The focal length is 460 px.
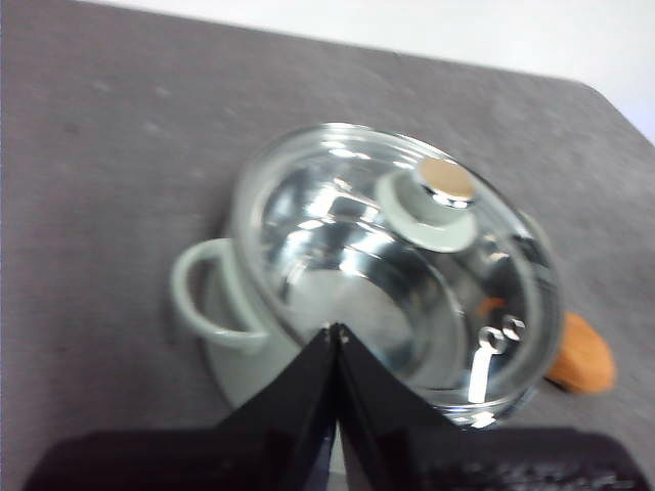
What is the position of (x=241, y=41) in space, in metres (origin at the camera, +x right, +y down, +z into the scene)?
(-0.139, -0.301, 0.686)

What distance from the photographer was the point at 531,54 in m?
0.97

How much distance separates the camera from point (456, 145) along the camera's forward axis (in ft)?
2.28

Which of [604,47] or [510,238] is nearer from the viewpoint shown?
[510,238]

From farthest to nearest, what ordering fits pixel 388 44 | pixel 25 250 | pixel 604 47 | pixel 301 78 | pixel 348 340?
pixel 604 47 > pixel 388 44 > pixel 301 78 > pixel 25 250 > pixel 348 340

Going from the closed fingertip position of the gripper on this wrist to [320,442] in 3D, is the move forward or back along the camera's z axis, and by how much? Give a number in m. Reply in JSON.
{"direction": "back", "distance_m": 0.035}

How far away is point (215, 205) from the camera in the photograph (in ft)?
1.53

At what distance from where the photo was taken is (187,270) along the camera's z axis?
27.2cm

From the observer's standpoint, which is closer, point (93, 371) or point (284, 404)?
point (284, 404)

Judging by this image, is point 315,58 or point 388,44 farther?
point 388,44

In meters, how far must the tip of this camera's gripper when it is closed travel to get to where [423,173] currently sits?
0.17

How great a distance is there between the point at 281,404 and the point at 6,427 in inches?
11.73

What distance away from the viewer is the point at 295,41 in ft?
2.43

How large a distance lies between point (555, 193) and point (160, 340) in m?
0.59

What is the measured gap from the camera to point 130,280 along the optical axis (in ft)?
1.26

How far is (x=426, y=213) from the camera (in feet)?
0.92

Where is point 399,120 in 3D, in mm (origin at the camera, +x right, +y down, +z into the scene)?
(95, -186, 688)

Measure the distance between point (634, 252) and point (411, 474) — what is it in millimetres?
747

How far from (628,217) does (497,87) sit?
337 millimetres

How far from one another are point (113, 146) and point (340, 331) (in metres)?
0.43

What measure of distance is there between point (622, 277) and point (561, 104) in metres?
0.46

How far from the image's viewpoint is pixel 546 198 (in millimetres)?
683

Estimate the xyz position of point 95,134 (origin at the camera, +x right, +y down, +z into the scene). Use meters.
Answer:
(-0.244, -0.114, 0.475)

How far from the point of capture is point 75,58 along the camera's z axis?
540 millimetres

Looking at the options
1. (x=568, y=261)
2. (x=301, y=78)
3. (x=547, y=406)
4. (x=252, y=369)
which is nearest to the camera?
(x=252, y=369)

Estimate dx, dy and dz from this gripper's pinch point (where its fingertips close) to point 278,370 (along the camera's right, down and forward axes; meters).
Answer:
(-0.033, 0.046, 0.138)

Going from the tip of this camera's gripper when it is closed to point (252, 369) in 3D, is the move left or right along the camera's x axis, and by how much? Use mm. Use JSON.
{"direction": "left", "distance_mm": 51}
